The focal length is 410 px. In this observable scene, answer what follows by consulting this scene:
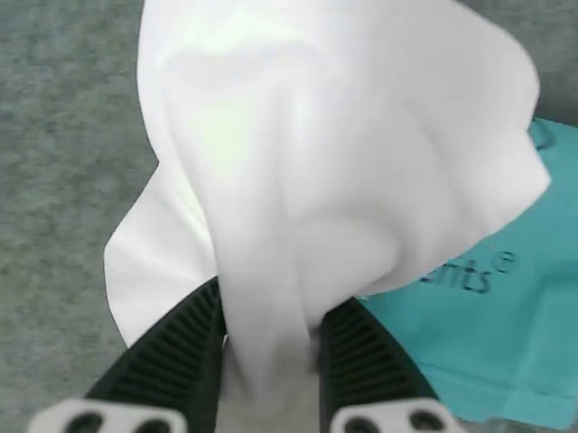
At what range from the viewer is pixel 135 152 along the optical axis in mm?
272

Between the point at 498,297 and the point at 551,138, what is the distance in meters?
0.09

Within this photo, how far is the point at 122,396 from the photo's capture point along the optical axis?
78 millimetres

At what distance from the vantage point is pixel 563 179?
0.702 ft

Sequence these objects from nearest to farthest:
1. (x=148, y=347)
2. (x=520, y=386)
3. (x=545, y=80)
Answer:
(x=148, y=347)
(x=520, y=386)
(x=545, y=80)

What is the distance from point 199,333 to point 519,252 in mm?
186

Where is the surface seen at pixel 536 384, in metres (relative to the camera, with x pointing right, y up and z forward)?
(0.122, -0.086, 0.208)

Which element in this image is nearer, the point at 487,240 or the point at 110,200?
the point at 487,240

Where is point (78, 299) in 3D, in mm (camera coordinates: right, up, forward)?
(-144, -54, 267)

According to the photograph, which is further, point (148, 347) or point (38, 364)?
point (38, 364)

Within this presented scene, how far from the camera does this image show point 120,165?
0.890ft

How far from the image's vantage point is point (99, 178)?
270mm

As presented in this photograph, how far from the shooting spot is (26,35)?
0.878 feet

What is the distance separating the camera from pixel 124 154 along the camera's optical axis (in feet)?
0.89

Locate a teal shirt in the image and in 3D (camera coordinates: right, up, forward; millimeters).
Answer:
(488, 352), at (100, -71, 216)

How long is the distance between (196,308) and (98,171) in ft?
0.66

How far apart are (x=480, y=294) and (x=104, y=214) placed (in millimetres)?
236

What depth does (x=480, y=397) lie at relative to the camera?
0.21 m
